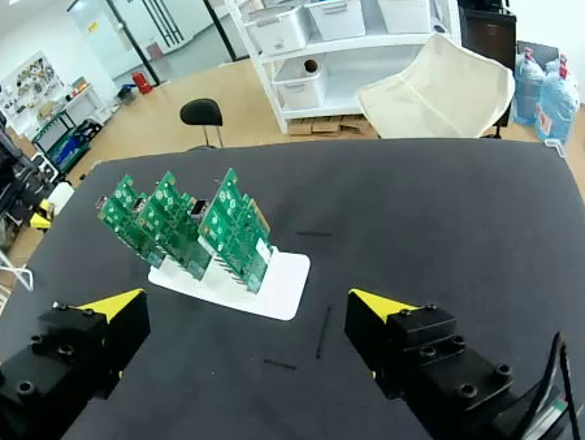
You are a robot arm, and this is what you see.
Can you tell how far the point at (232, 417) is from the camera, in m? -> 0.221 m
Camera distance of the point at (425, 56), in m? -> 0.928 m
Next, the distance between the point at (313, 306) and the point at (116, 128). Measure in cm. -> 391.4 cm
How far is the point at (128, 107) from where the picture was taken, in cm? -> 351.7 cm
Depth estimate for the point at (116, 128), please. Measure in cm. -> 305.2 cm
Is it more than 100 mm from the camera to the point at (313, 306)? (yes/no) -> yes
